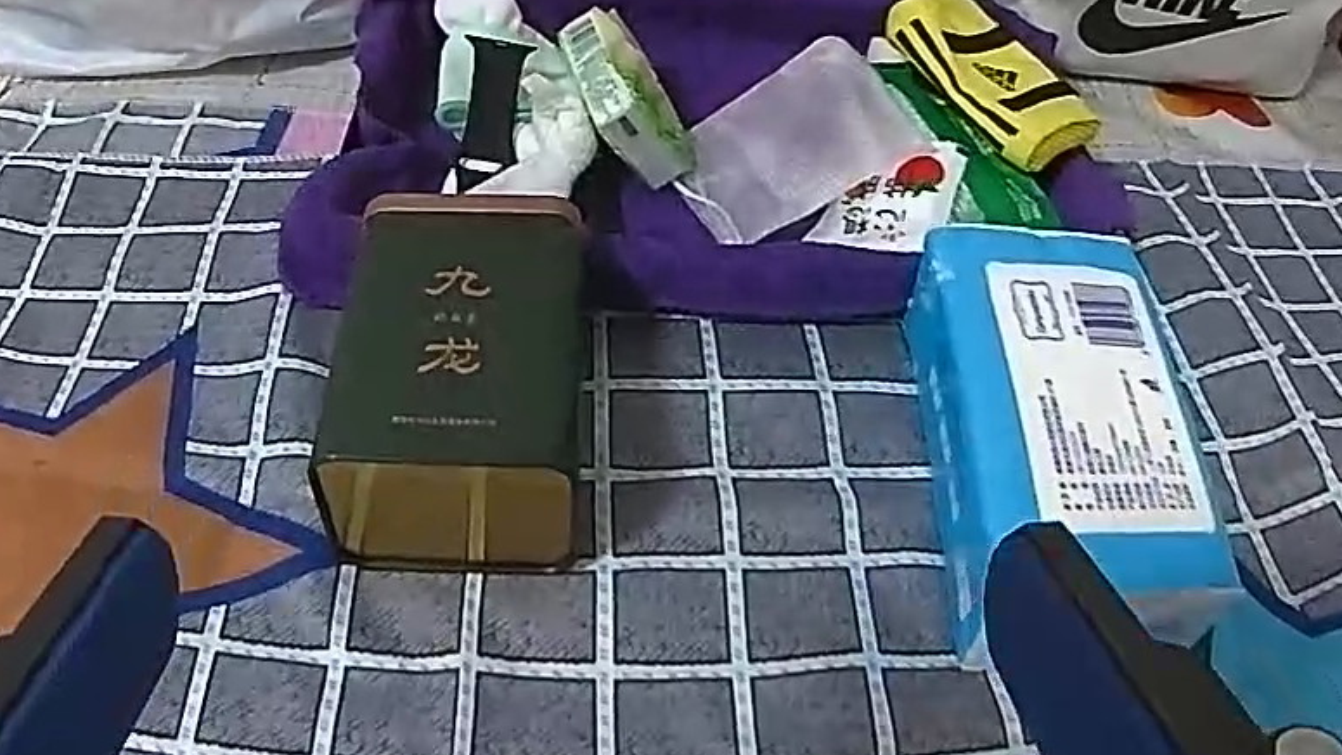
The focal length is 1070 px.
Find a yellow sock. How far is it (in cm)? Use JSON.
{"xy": [991, 77], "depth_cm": 47.3}
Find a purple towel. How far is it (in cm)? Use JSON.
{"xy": [740, 269], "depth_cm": 40.5}
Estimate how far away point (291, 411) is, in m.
0.381
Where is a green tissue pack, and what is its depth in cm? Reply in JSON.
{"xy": [627, 94], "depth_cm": 44.3}
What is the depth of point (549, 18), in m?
0.562
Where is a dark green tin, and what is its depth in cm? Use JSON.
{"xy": [454, 388], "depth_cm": 31.8}
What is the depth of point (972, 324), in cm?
34.9
